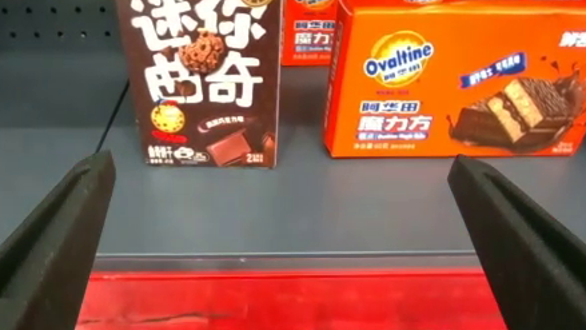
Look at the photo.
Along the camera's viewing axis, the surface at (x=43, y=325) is 74 mm out.
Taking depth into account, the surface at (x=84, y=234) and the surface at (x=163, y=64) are 168 mm apart.
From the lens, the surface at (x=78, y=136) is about 323 mm away.
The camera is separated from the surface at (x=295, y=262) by 232 mm.
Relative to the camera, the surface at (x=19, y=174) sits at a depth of 284 mm.
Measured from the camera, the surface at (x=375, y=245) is 244 mm away.
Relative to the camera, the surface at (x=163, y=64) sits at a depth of 245 mm.
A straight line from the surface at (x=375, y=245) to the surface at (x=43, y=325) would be 193 mm long.
